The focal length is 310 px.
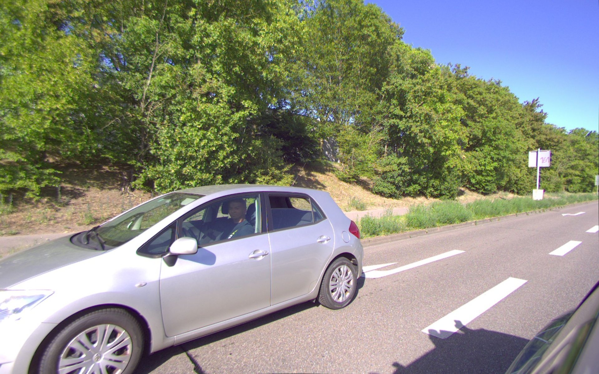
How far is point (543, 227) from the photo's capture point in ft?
37.7

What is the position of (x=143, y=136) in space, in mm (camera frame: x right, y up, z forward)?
(-5118, 1515, 10427)

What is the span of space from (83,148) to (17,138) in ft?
5.26

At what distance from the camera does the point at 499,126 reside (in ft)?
92.3

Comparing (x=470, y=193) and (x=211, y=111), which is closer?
(x=211, y=111)

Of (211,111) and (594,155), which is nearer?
(211,111)

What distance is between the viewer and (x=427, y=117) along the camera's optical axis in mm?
16646

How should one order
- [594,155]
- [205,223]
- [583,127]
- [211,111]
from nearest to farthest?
[205,223], [211,111], [594,155], [583,127]

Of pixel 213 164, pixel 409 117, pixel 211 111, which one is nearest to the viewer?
pixel 211 111

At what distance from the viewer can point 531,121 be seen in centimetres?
3380

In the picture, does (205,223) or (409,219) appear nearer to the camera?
(205,223)

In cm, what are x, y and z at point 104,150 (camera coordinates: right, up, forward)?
(-593, 98, 959)

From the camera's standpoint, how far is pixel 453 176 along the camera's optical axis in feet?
69.4

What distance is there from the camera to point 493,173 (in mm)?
27558

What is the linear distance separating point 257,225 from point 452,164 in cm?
1889

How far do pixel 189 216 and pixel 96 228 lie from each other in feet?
4.58

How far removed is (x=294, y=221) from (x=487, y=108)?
93.9ft

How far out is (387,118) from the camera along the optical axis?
18371 mm

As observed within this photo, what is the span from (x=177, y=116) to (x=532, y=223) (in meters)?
14.5

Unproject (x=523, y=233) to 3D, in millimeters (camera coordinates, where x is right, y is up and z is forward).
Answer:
(7342, -1557, 9978)

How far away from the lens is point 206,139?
9539 mm

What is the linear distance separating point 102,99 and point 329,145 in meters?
41.7

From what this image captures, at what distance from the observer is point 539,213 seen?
1727 cm
